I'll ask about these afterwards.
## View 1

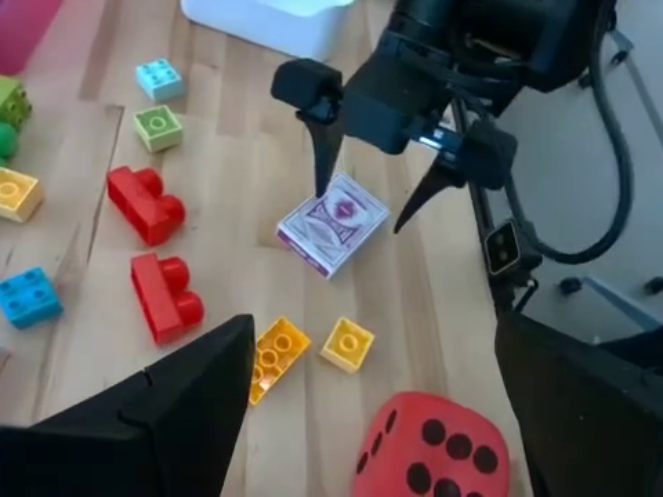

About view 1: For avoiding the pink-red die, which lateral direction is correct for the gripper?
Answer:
left
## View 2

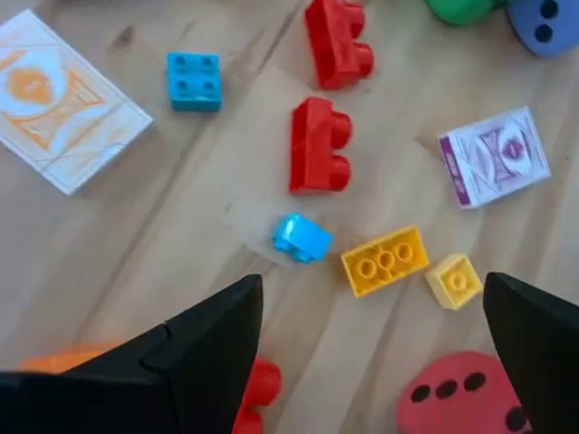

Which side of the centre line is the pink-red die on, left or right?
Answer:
right
